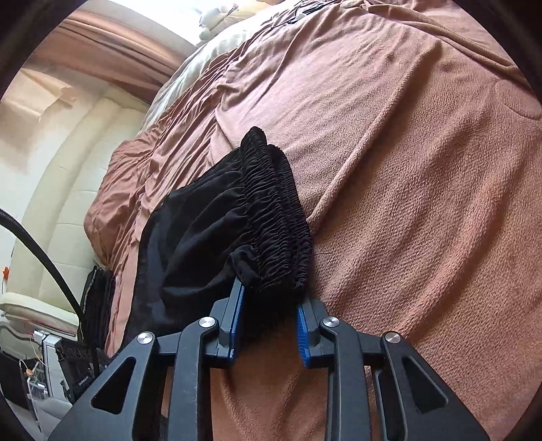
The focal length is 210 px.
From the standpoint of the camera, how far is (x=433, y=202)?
0.076 metres

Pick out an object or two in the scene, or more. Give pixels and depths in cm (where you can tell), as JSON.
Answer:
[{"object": "cream padded wall", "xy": [68, 163]}, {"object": "dark bag", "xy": [98, 305], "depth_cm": 46.4}, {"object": "gathered elastic waistband", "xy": [274, 217], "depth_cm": 11.6}, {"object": "black cable", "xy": [42, 257]}]

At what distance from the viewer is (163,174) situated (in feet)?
1.548

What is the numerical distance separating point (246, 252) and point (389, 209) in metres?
0.076

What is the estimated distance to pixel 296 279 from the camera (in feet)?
0.322

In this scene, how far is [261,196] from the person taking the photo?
0.127 metres

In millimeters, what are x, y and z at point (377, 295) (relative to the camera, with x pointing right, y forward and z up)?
(48, 82, -28)

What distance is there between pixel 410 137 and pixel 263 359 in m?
0.154

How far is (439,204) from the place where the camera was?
0.074m

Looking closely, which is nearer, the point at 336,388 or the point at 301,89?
the point at 336,388

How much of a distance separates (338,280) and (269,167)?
8.3cm

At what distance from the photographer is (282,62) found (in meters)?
0.239

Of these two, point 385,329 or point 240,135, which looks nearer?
point 385,329

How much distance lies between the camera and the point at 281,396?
9.4 cm

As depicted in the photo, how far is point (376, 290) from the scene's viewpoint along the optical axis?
84 mm

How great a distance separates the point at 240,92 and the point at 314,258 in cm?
32.0

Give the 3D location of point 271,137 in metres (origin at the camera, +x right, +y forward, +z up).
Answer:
(0.002, 0.185, 0.088)

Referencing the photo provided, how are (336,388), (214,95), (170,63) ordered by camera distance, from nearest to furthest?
(336,388)
(214,95)
(170,63)
